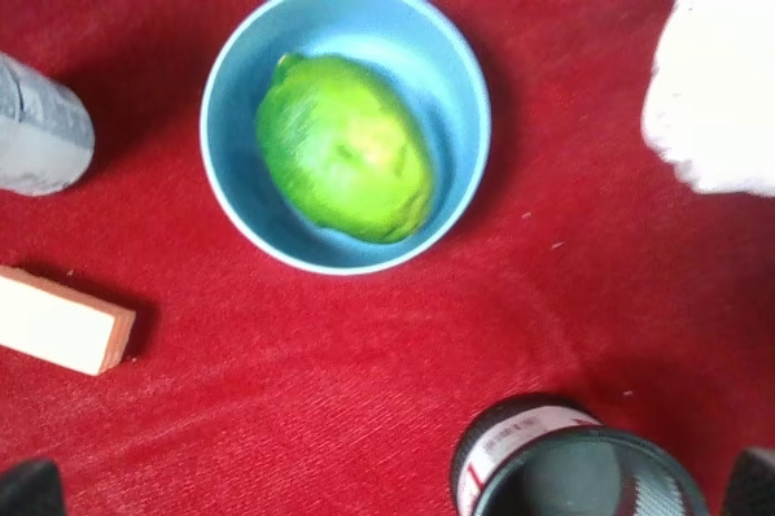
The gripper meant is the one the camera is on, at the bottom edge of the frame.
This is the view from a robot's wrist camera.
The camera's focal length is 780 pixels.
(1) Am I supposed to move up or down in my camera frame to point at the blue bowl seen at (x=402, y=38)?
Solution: The gripper should go up.
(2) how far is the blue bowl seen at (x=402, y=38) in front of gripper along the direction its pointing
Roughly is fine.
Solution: Roughly 0.25 m ahead of the tips.
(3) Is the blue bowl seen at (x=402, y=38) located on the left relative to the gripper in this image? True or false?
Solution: False
